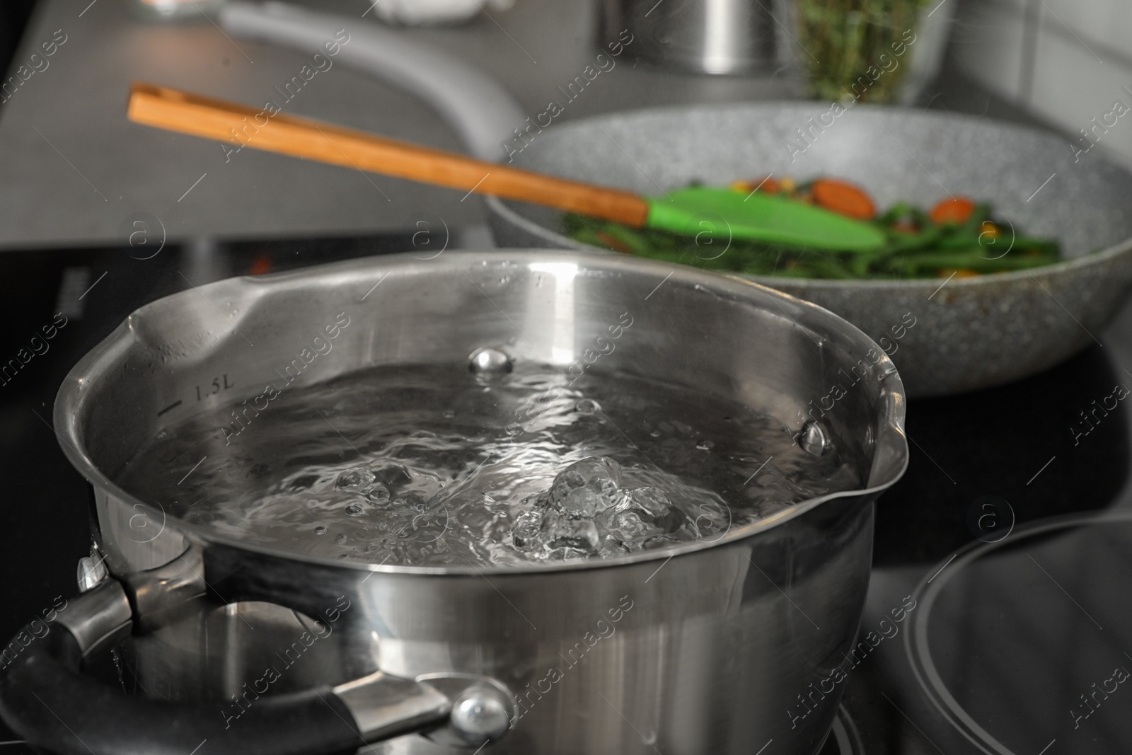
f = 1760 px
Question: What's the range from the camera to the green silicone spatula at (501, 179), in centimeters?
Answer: The distance from the camera to the green silicone spatula at (501, 179) is 59.6 cm.

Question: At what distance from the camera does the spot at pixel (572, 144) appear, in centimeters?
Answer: Measured from the camera, the spot at pixel (572, 144) is 72.3 cm away.

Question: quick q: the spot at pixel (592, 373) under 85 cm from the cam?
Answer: yes

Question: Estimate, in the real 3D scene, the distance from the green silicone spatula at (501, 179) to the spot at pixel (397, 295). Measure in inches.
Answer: The real-world distance between the green silicone spatula at (501, 179) and the spot at pixel (397, 295) is approximately 4.8 in.

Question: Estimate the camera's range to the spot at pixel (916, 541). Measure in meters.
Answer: Relative to the camera, the spot at pixel (916, 541) sits at a depth of 0.524 m.

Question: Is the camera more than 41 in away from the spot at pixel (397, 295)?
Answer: no

